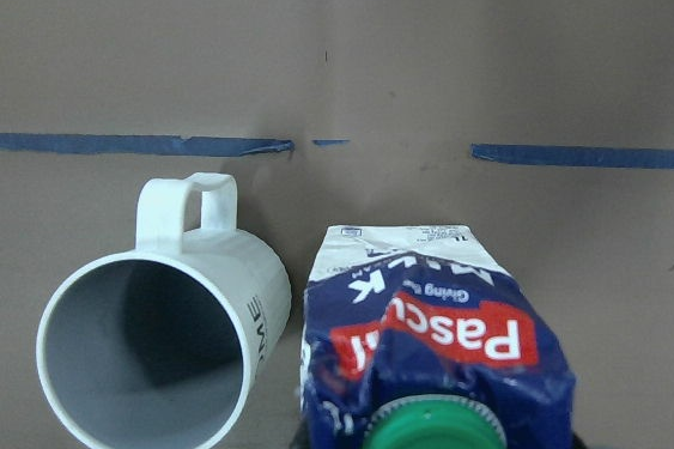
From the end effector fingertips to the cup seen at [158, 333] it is 17.8 cm.
